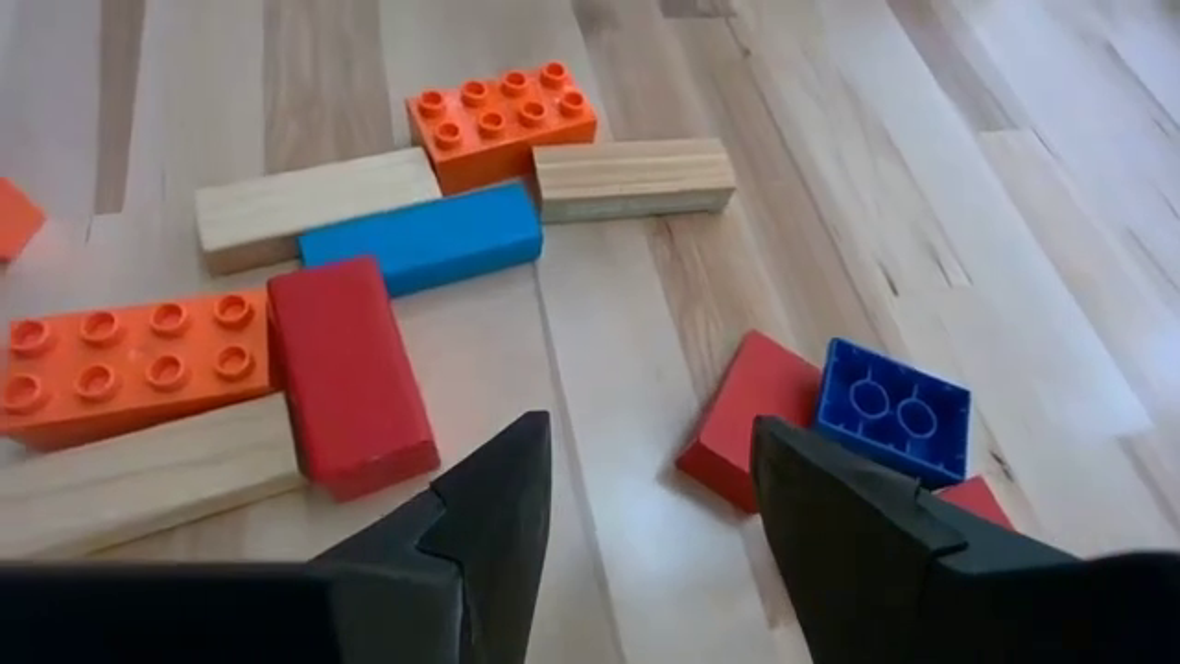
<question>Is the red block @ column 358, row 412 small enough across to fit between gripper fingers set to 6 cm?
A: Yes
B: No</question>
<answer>A</answer>
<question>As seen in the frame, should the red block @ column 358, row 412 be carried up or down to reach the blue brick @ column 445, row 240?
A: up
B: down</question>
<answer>A</answer>
